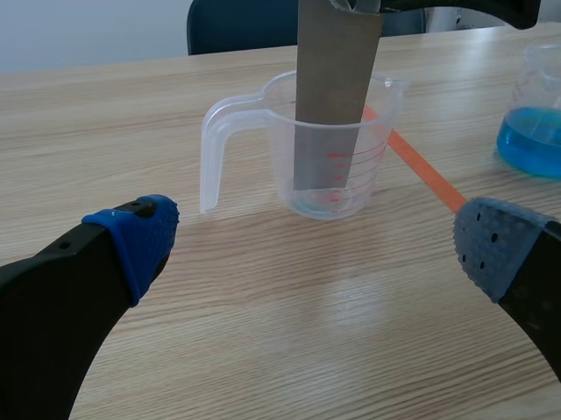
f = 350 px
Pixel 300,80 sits 20 cm from the camera.
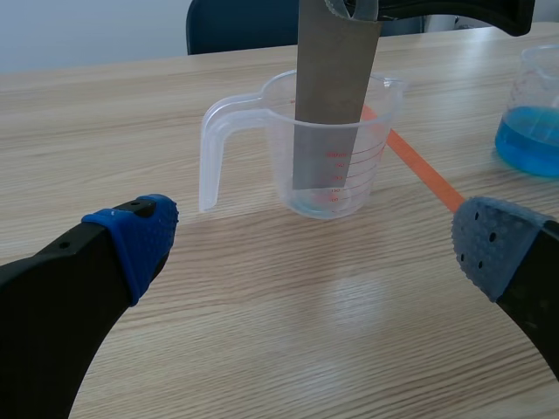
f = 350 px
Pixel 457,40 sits 60 cm from the camera.
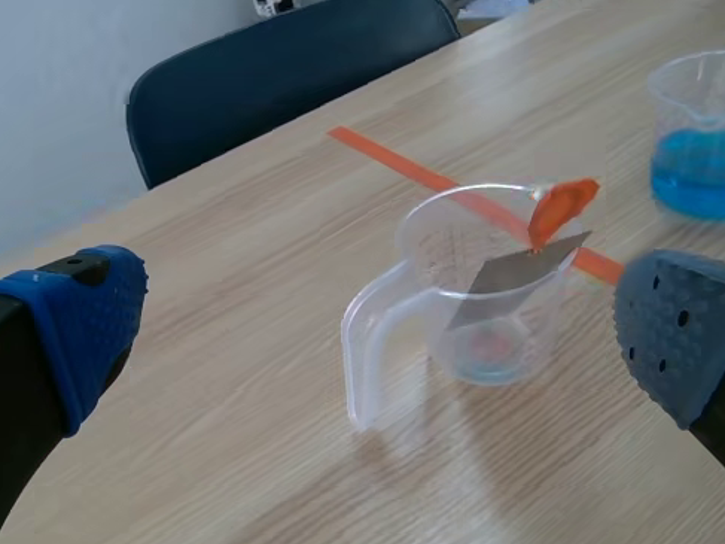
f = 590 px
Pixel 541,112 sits 57 cm from the camera.
